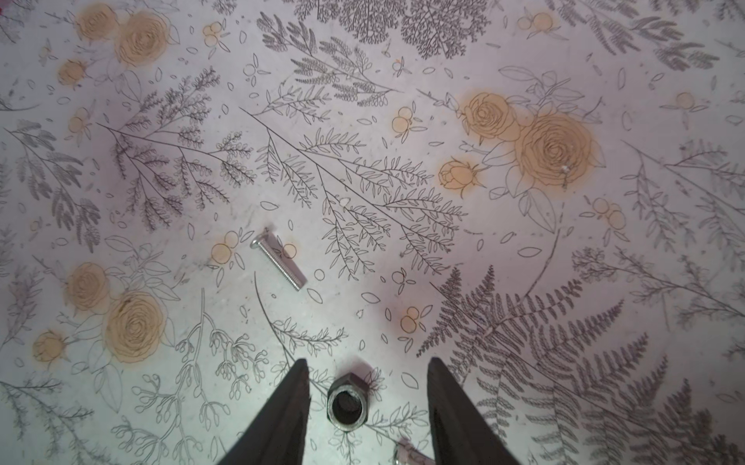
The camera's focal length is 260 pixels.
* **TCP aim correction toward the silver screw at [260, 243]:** Left: 6.3 centimetres, up: 1.4 centimetres
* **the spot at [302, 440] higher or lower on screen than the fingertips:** Lower
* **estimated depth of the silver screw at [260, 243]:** 14.9 centimetres
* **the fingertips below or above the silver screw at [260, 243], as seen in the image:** Below
